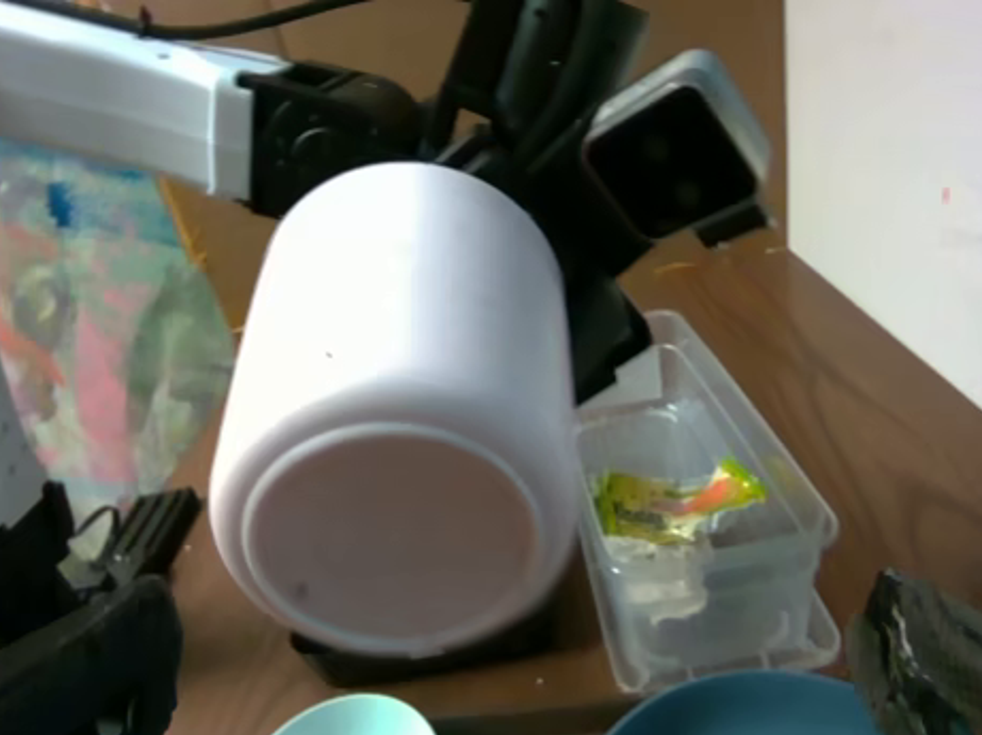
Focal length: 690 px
- gripper-frame in-plane gripper move to the bowl at (365, 731): Left: 9 cm; down: 29 cm
- axial distance tip to the bowl at (365, 731): 21 cm
